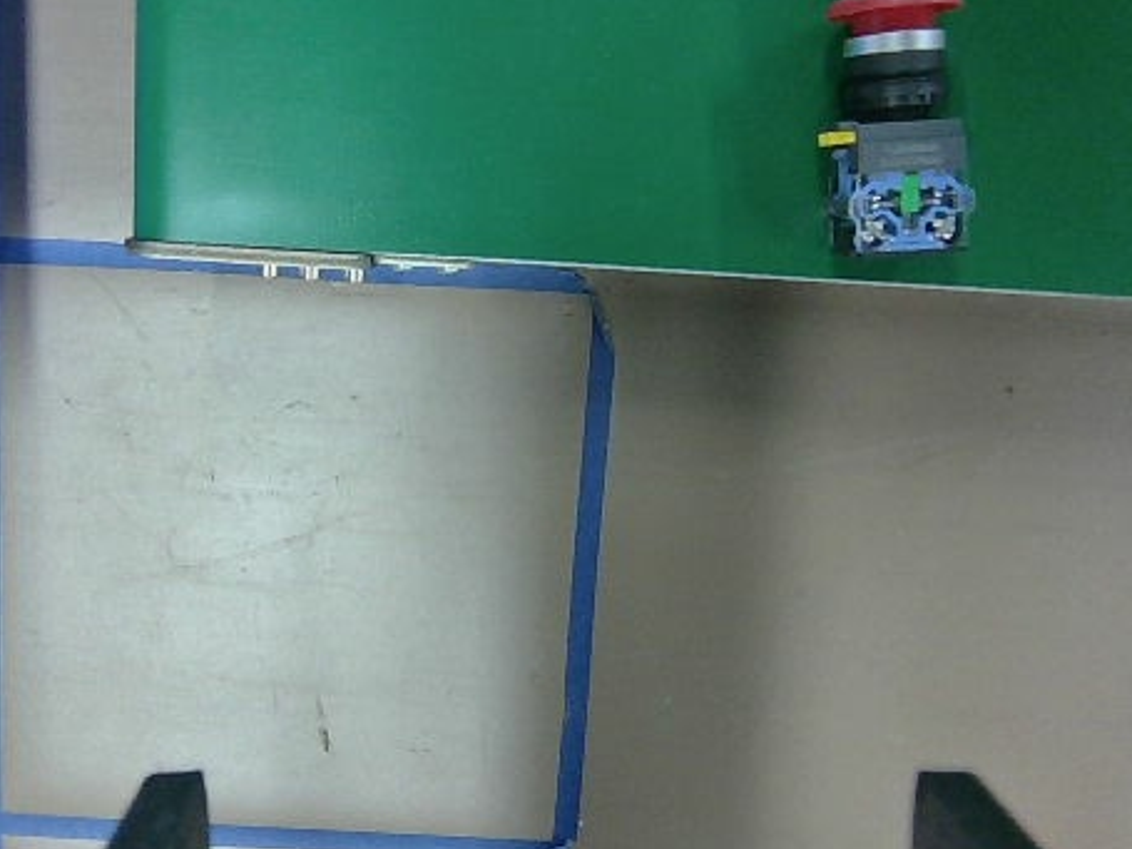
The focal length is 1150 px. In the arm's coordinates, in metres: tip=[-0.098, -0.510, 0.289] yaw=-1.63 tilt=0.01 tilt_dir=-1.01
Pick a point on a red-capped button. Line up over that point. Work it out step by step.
Red-capped button: at (904, 8)
Where the gripper would land: (513, 444)
Error right in the picture ≈ 0.119 m
Error up in the picture ≈ 0.147 m
Picture right, in the arm's axes = (cos(yaw), sin(yaw)) = (cos(-1.63), sin(-1.63)) = (-0.059, -0.998)
Picture up, in the arm's axes = (-sin(yaw), cos(yaw)) = (0.998, -0.059)
Move = error right * picture right + error up * picture up = 0.119 * (-0.059, -0.998) + 0.147 * (0.998, -0.059) = (0.140, -0.127) m
Goal = tip + move = (-0.098, -0.510) + (0.140, -0.127) = (0.042, -0.637) m
Length of the move = sqrt(0.140^2 + (-0.127)^2) = 0.189 m
Already lined up (within 0.02 m)? 0.189 >= 0.02, so no
